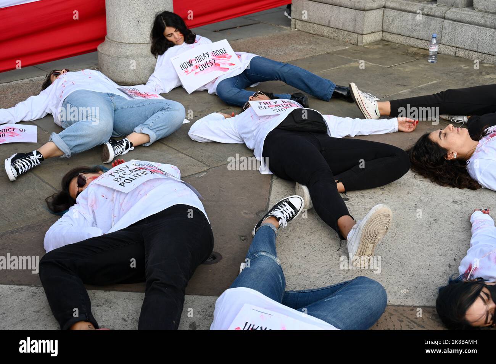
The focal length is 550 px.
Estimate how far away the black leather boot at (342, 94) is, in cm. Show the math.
Edge pixels: (332, 94), (353, 100)
Physical size parallel to the image plane ≈ 21.9 cm
Size in pixels = √((353 − 332)² + (100 − 94)²) = 22 px
Distance from the camera = focal length × physical size / size in pixels = 550 × 21.9 / 22 = 547.5 cm
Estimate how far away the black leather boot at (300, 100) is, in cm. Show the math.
Edge pixels: (291, 95), (309, 106)
Physical size parallel to the image plane ≈ 18.9 cm
Size in pixels = √((309 − 291)² + (106 − 95)²) = 21 px
Distance from the camera = focal length × physical size / size in pixels = 550 × 18.9 / 21 = 495.0 cm
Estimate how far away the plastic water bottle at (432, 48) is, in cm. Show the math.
Edge pixels: (435, 33), (432, 63)
Physical size parallel to the image plane ≈ 35.3 cm
Size in pixels = √((435 − 432)² + (63 − 33)²) = 30 px
Distance from the camera = focal length × physical size / size in pixels = 550 × 35.3 / 30 = 647.2 cm
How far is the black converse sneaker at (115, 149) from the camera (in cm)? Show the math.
Edge pixels: (101, 159), (132, 142)
Physical size parallel to the image plane ≈ 27.3 cm
Size in pixels = √((132 − 101)² + (159 − 142)²) = 35 px
Distance from the camera = focal length × physical size / size in pixels = 550 × 27.3 / 35 = 429.0 cm
